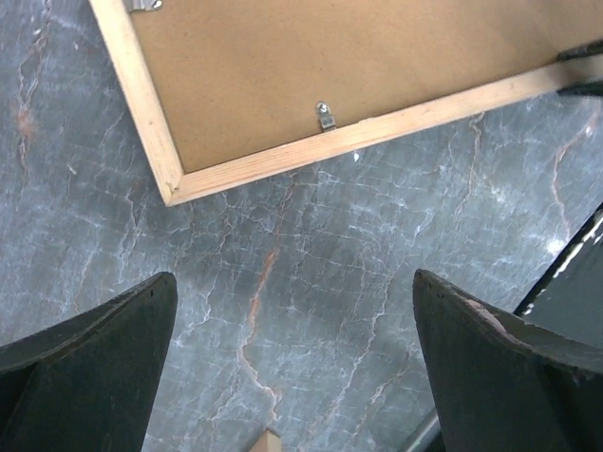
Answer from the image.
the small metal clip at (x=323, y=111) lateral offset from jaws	2 cm right
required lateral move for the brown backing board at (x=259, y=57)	left
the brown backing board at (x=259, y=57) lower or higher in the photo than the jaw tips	higher
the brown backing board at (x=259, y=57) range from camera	24 cm
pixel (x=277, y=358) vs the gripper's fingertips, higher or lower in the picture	lower
